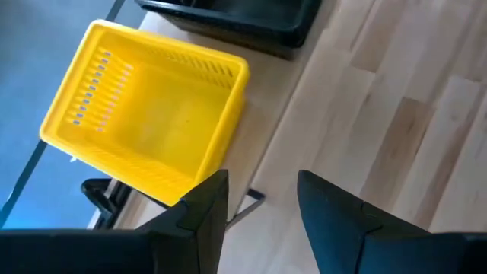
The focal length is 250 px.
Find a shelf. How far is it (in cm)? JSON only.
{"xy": [148, 121], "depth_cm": 25.7}
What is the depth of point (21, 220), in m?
1.573
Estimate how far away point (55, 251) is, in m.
0.034
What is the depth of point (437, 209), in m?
0.310
